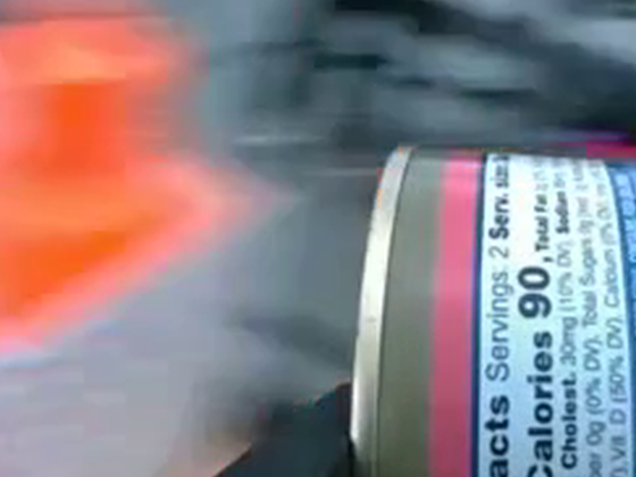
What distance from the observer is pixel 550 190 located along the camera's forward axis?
3.80 inches

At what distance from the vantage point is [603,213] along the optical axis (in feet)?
0.30

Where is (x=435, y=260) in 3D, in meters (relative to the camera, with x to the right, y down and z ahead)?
(0.013, 0.002, 0.090)

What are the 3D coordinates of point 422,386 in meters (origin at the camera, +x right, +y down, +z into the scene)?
(0.011, 0.015, 0.084)

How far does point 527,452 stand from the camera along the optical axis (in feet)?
0.26

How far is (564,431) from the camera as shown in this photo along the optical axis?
8.0 centimetres

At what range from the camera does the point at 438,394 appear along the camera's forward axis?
0.08m

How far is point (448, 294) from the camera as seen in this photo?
88mm

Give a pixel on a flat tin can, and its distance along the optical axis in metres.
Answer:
(566, 446), 0.080 metres

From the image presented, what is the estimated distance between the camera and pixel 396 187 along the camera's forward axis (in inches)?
3.90

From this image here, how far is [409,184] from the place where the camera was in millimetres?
98
